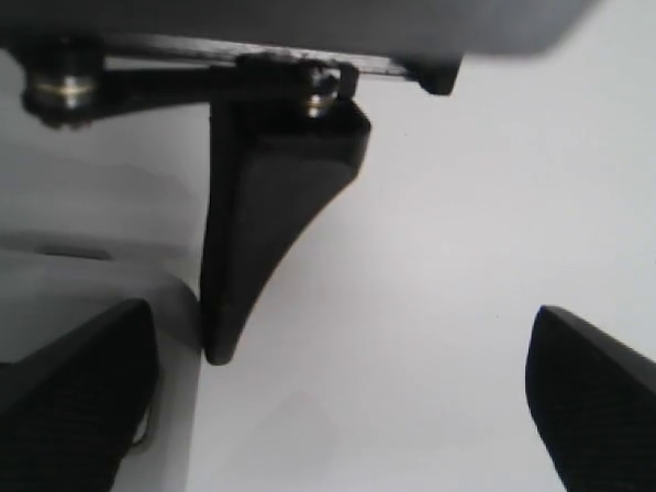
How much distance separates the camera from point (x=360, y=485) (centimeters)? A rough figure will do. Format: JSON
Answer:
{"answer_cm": 16}
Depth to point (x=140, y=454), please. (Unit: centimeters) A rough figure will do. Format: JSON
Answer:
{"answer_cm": 12}
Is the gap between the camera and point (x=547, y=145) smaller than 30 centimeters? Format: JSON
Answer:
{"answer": true}
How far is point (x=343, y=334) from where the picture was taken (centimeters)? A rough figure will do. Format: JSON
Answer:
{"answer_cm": 17}
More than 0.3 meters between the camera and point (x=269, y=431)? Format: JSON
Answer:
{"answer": false}
